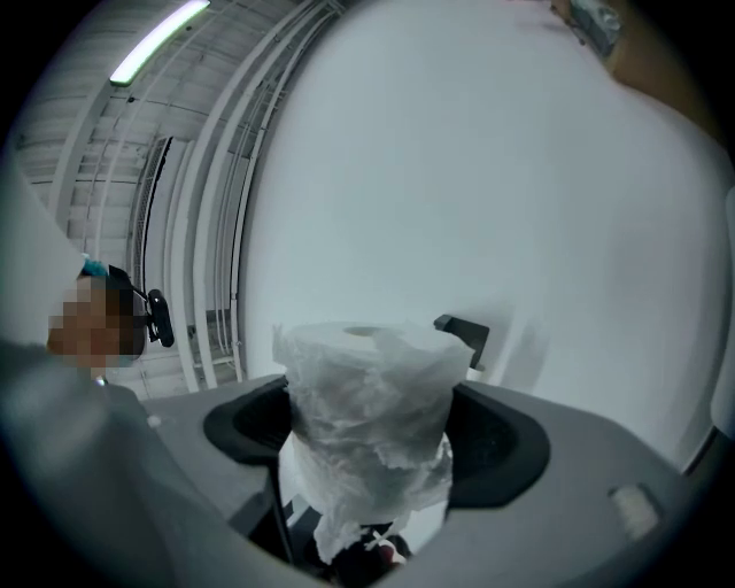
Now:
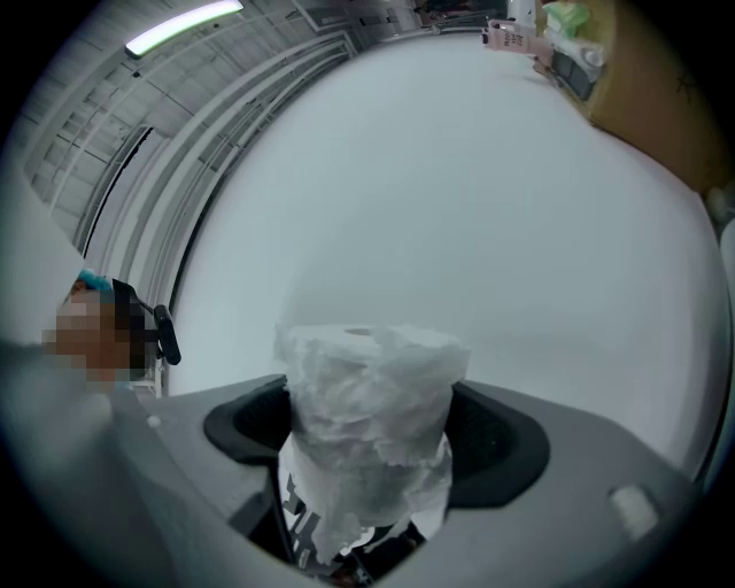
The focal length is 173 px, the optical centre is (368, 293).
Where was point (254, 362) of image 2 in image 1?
[358, 304]
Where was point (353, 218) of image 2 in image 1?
[427, 182]
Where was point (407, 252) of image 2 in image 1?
[476, 205]
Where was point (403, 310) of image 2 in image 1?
[479, 245]
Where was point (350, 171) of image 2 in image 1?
[412, 141]
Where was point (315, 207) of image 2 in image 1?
[387, 175]
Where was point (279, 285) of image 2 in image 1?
[372, 241]
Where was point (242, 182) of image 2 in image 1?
[285, 161]
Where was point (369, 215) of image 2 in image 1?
[441, 179]
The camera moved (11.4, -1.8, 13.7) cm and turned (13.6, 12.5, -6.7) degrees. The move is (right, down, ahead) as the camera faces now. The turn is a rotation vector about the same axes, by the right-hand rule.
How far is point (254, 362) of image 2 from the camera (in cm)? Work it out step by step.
In image 1: (358, 304)
Lens distortion: too large to triangulate
Depth by eye ≈ 35.0 cm
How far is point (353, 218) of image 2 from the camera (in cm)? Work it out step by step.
In image 1: (427, 182)
Lens distortion: too large to triangulate
Depth by eye ≈ 32.8 cm
